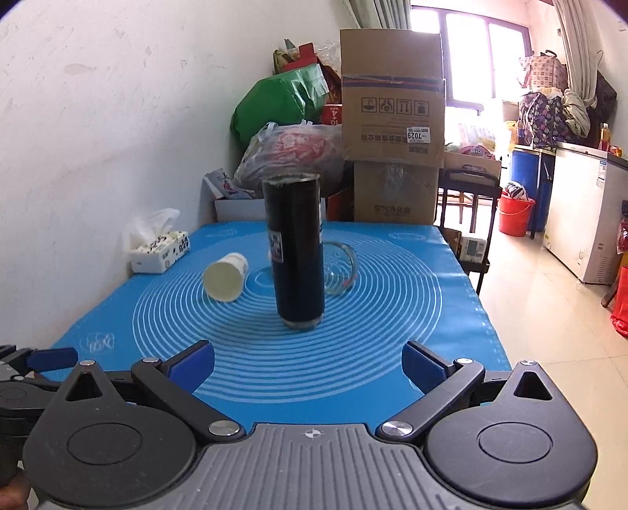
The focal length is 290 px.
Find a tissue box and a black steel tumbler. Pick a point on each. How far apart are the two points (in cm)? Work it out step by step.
Tissue box: pixel (153, 257), depth ≈ 54.3 cm
Black steel tumbler: pixel (291, 197), depth ≈ 30.5 cm
Difference in the image plane ≈ 31.2 cm
Depth difference = 54.3 − 30.5 = 23.8 cm
Distance = √(difference in the image plane² + depth difference²) = √(31.2² + 23.8²) = 39.2 cm
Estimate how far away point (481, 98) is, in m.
2.390
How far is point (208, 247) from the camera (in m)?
0.681
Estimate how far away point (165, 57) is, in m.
0.539
